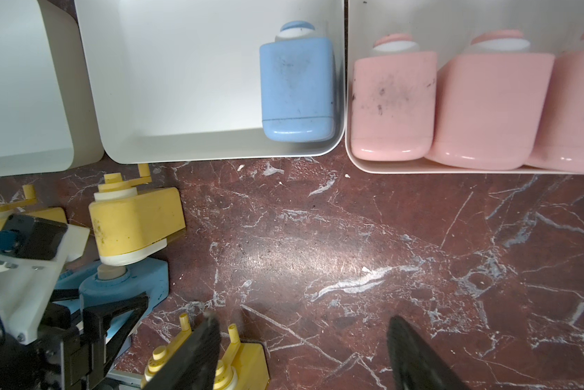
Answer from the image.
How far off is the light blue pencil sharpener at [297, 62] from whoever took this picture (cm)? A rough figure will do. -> 16cm.
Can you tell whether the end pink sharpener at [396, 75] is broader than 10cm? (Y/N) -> N.
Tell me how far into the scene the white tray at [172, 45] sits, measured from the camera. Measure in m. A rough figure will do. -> 0.26m.
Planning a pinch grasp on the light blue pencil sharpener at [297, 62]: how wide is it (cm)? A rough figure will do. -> 5cm.
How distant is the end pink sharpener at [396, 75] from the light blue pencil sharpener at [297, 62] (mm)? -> 67mm.
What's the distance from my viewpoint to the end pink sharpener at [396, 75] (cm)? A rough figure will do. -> 15cm.
